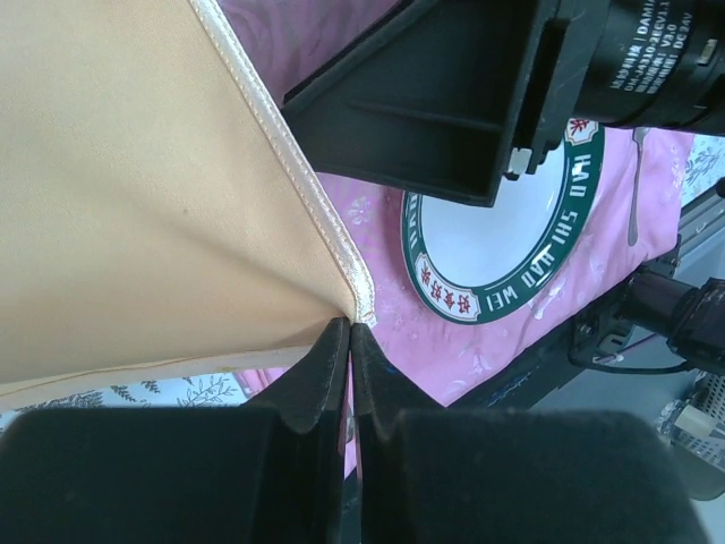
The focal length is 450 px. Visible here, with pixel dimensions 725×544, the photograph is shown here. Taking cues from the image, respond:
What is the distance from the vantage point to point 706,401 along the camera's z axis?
0.789 m

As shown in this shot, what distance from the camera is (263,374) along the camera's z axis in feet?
0.881

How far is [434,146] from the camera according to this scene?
142mm

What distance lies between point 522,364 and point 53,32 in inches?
17.32

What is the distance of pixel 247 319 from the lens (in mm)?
159

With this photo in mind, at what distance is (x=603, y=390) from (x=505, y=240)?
37.2 centimetres

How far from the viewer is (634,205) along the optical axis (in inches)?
17.44

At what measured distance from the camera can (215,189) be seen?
15.6 cm

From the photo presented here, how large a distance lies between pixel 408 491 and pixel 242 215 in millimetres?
135

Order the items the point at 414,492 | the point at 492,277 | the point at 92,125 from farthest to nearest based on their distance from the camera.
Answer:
the point at 492,277
the point at 92,125
the point at 414,492

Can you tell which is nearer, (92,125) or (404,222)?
(92,125)

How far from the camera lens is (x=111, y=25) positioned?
0.147m

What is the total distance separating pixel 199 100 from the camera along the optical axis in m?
0.152

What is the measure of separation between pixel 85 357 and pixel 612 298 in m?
0.502

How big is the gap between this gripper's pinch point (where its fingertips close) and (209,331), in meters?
0.055

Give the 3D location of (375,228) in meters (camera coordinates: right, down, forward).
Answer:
(0.014, -0.030, 0.280)

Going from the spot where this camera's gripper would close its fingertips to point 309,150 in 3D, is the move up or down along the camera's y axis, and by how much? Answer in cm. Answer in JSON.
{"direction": "up", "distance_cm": 6.0}

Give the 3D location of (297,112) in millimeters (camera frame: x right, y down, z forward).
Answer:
(-18, -52, 141)

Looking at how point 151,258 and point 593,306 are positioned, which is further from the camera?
point 593,306

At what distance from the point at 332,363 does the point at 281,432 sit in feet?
0.217

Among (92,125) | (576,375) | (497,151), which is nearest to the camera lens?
(497,151)

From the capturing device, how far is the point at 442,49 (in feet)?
0.421

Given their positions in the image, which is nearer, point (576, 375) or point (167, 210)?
point (167, 210)

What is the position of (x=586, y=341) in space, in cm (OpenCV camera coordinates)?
(26.1, 7.3, 49.5)

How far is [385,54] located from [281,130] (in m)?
0.041

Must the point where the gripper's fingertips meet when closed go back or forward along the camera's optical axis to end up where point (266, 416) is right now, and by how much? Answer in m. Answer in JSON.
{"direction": "back", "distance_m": 0.116}

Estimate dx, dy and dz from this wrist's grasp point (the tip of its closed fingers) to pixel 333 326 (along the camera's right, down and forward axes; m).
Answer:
(-0.005, -0.003, -0.016)
